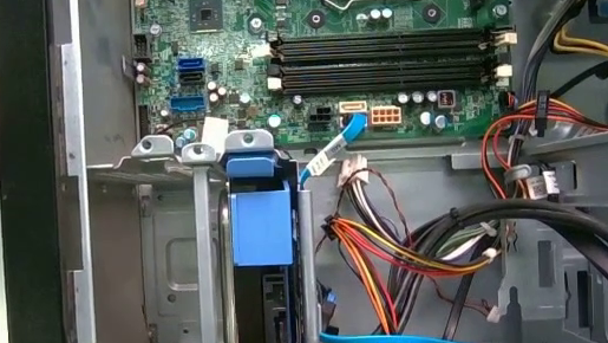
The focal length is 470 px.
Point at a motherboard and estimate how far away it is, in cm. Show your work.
Location: (286, 25)
Opposite edges: (133, 30), (509, 30)
Size in the image = 509 - 133 = 376 px
True size ≈ 24.0 cm
Distance from the camera = focal length * true size / size in the image = 470 * 24.0 / 376 = 30.0 cm
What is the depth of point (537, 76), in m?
0.312
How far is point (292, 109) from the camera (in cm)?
30.6
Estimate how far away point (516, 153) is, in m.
0.287
